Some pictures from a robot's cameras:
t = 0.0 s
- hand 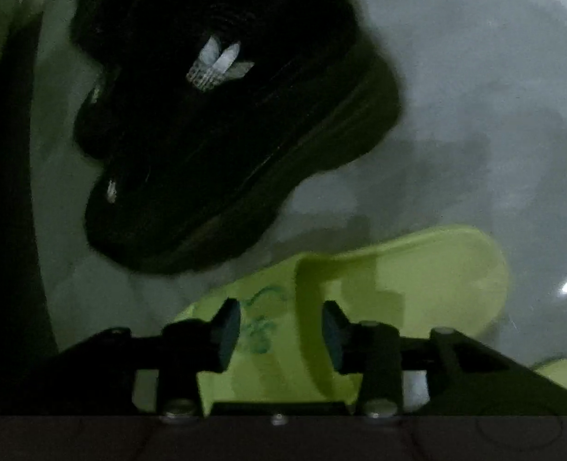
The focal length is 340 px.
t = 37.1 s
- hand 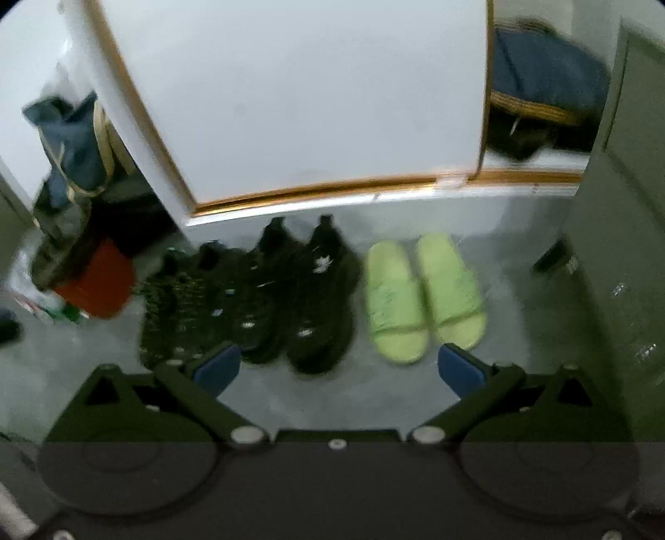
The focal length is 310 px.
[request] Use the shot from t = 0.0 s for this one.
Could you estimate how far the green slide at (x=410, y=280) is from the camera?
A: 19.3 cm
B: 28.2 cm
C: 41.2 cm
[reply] A: 19.3 cm
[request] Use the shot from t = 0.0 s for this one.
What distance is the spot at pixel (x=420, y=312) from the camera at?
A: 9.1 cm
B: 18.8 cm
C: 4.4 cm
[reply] B: 18.8 cm
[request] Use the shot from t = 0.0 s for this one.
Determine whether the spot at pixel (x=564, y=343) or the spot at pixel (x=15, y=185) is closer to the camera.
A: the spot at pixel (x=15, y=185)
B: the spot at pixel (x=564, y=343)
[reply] B: the spot at pixel (x=564, y=343)
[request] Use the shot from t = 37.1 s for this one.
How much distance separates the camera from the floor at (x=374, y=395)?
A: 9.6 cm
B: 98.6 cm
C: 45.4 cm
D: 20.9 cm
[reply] C: 45.4 cm
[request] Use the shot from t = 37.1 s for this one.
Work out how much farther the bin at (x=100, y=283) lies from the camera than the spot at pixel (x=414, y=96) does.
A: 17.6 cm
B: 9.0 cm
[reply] A: 17.6 cm
